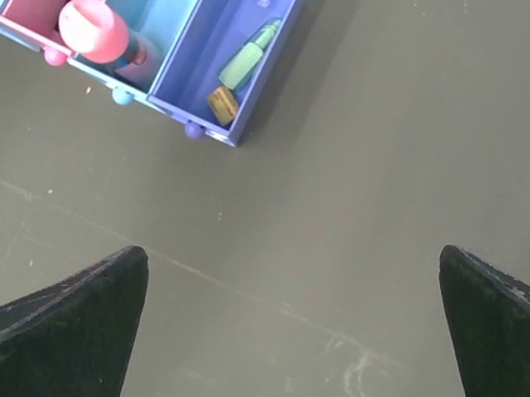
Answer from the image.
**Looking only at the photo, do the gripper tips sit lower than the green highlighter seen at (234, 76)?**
Yes.

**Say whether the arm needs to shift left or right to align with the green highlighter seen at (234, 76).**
Going by the photo, left.

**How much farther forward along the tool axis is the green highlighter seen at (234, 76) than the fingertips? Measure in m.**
That'd be 0.305 m.

